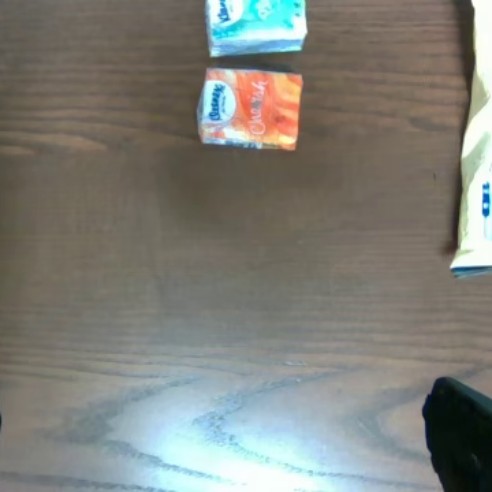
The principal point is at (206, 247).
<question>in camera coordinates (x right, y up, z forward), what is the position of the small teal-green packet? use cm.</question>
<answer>(3.5, 16.6, 33.3)</answer>
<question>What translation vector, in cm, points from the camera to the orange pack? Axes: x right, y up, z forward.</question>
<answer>(3.2, 11.1, 32.9)</answer>
